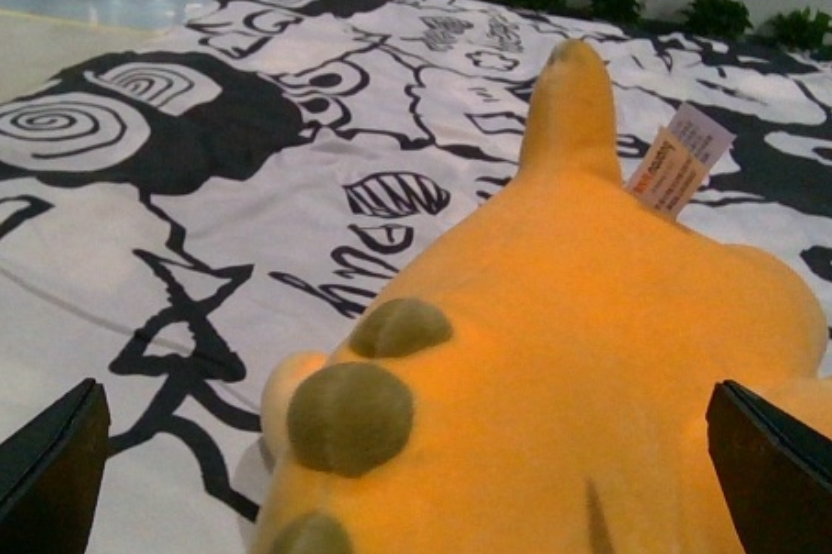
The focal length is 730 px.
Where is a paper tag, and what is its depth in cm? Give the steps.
Position in the image: (676, 156)
Endpoints: (653, 142), (705, 181)
Size in pixels = sqrt((705 - 653)**2 + (181 - 142)**2) = 65 px
Actual size ~ 2.1 cm
Depth = focal length * actual size / size in pixels = 730 * 2.1 / 65 = 23.6 cm
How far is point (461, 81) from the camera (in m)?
0.787
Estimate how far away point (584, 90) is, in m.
0.246
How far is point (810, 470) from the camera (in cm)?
8.2
